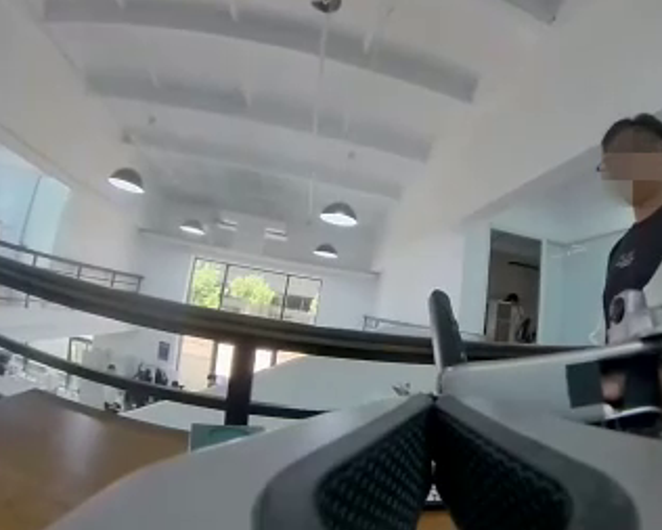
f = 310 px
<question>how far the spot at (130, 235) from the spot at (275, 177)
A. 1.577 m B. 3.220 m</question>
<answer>B</answer>
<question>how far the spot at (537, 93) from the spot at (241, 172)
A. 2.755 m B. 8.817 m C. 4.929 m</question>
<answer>C</answer>
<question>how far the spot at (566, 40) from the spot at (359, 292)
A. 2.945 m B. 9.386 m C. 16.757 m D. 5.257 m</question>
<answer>D</answer>
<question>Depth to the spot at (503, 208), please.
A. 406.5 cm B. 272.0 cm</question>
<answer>B</answer>
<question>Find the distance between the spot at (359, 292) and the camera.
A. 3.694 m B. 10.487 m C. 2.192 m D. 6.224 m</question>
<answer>D</answer>
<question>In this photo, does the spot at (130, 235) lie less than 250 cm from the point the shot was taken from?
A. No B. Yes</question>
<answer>A</answer>
